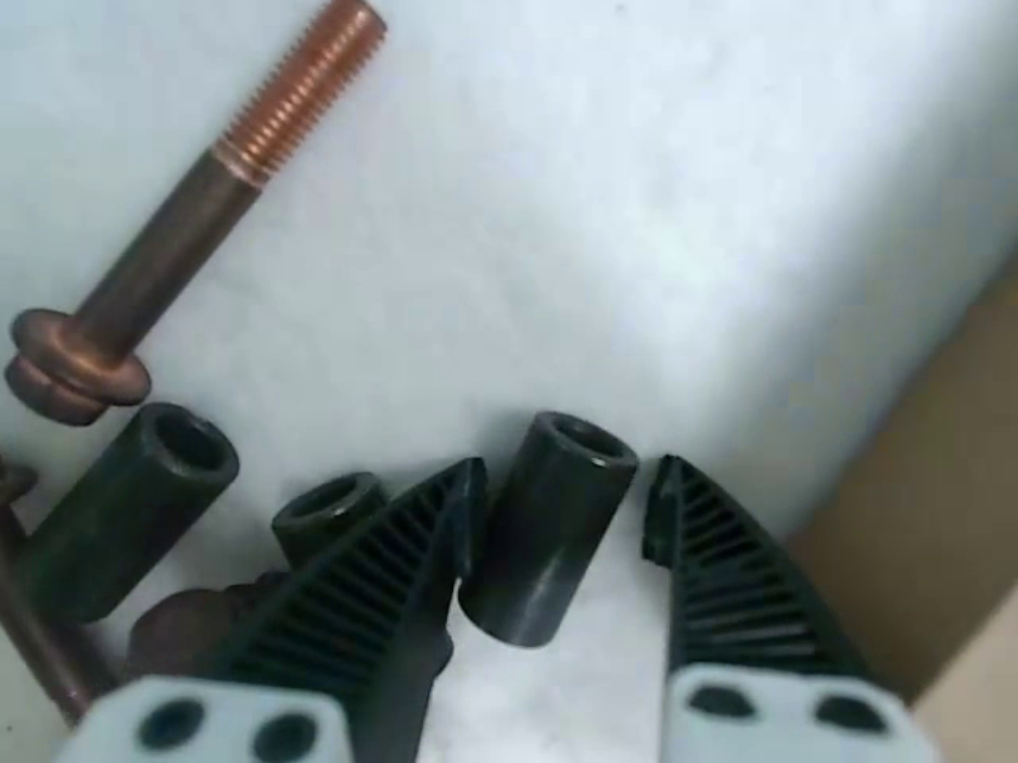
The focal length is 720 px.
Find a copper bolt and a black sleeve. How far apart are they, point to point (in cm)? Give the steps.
Copper bolt: at (190, 215), depth ≈ 10.1 cm
Black sleeve: at (547, 523), depth ≈ 11.2 cm
Gap across the image ≈ 6.8 cm
Depth gap = 11.2 - 10.1 = 1.1 cm
Distance = √(gap across the image² + depth gap²) = √(6.8² + 1.1²) = 6.9 cm
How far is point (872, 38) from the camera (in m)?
0.104
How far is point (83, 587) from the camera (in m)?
0.109
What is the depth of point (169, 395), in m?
0.114
